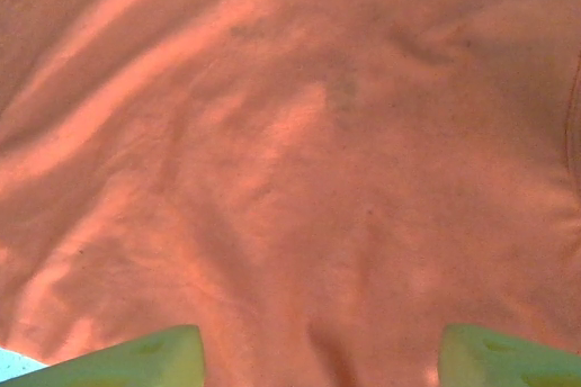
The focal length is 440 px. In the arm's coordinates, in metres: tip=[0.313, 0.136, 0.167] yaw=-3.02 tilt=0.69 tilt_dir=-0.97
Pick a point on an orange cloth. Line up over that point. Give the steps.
Orange cloth: pixel (297, 133)
Spot straight below the gripper: (420, 285)
Offset right in the image ≈ -0.070 m
Offset up in the image ≈ 0.090 m
Image right, in the arm's axes = (cos(yaw), sin(yaw)) = (cos(-3.02), sin(-3.02)) = (-0.993, -0.121)
Image up, in the arm's axes = (-sin(yaw), cos(yaw)) = (0.121, -0.993)
Move = offset right × image right + offset up × image up = -0.070 × (-0.993, -0.121) + 0.090 × (0.121, -0.993) = (0.080, -0.081) m
New position = tip + move = (0.313, 0.136) + (0.080, -0.081) = (0.393, 0.055) m
Distance to move = √(0.080² + (-0.081)²) = 0.114 m
Lined up already (within 0.02 m)? 0.114 ≥ 0.02, so no
